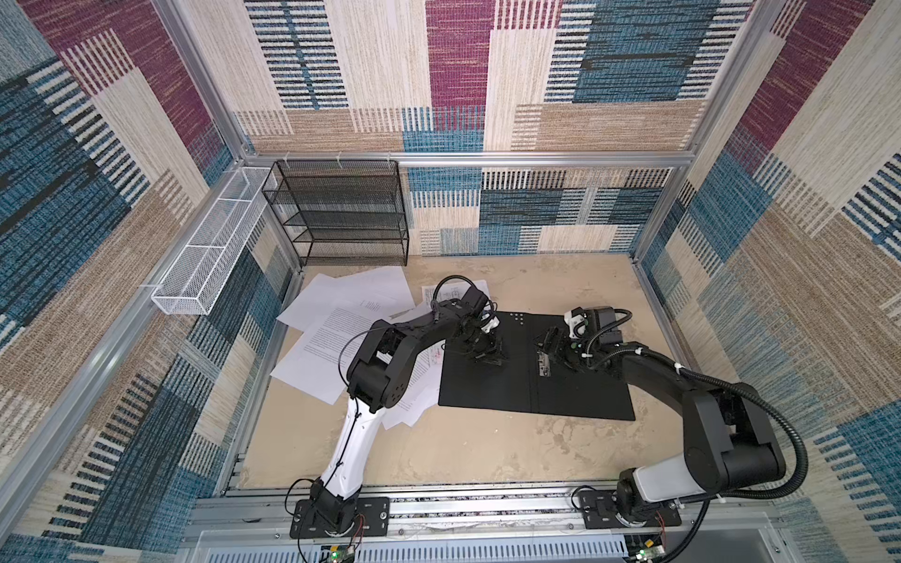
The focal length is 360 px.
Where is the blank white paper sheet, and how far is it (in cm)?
(323, 291), 115.9 cm
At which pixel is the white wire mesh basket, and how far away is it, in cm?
(189, 285), 71.3 cm
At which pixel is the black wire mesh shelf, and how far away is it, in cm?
(334, 212), 112.7 cm
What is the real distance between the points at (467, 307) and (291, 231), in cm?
69.0
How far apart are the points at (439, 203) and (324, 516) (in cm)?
85.0
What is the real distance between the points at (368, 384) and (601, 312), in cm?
48.8
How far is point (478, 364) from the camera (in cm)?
93.8
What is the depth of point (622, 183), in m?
1.068
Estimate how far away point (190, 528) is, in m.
0.749
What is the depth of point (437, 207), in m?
1.123
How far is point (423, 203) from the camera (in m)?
1.112
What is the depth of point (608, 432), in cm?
86.1
